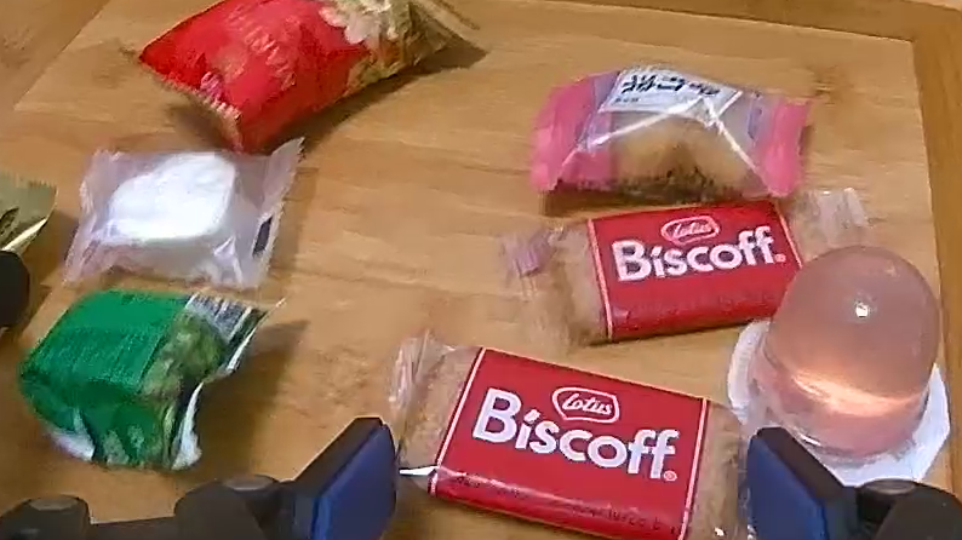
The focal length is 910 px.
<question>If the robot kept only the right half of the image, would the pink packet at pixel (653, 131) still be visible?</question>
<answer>yes</answer>
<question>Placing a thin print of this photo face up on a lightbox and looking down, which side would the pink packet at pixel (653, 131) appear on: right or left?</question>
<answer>right</answer>
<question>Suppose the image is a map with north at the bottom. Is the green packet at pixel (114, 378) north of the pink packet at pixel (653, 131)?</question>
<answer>yes</answer>
